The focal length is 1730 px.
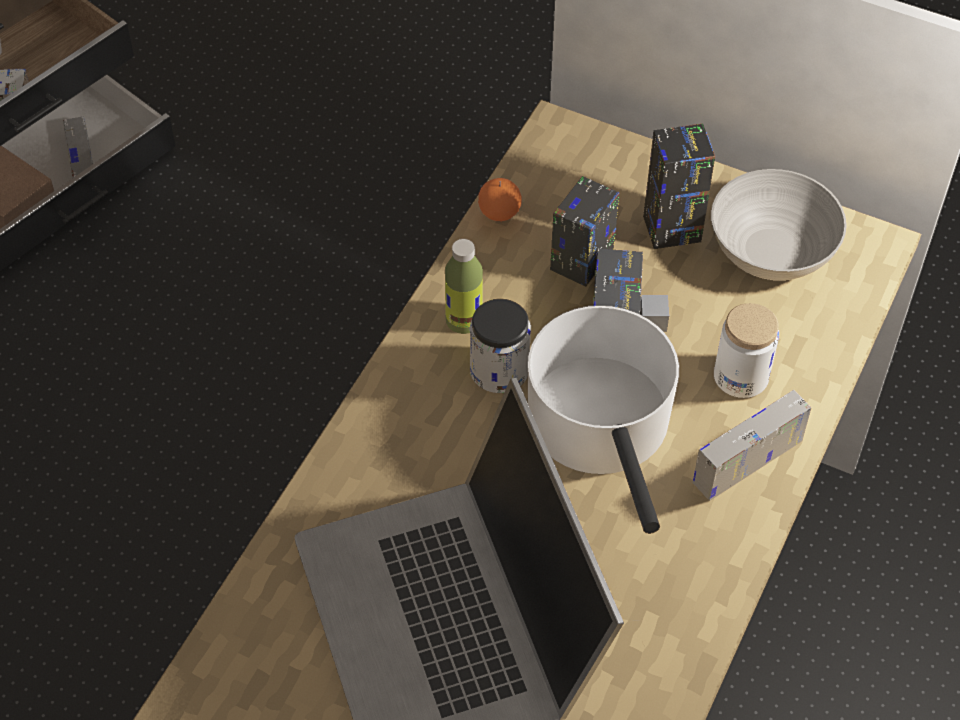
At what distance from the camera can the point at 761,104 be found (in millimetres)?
2627

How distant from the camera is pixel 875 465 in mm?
3237

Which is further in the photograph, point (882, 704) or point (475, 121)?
point (475, 121)

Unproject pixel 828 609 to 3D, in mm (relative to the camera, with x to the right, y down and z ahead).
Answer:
(614, 440, 3059)

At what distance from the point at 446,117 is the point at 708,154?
55.64 inches

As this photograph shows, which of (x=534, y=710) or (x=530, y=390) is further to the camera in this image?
(x=530, y=390)

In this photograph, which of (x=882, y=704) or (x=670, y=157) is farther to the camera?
(x=882, y=704)

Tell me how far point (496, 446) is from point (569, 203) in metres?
0.422

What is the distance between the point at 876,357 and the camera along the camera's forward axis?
294.4cm

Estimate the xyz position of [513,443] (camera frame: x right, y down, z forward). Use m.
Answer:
(0.042, 0.104, 2.162)

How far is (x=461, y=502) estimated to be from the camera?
2293 millimetres

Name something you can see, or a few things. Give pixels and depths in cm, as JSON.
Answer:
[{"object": "laptop", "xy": [466, 591], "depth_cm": 221.4}, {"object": "jar", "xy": [746, 350], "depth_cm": 232.1}]

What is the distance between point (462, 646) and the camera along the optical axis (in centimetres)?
216.9

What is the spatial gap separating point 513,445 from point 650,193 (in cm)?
54.9

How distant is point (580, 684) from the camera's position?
2.053m

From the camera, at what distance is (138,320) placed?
3433mm

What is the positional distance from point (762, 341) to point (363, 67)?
1.781 metres

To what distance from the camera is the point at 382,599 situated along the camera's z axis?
2.208m
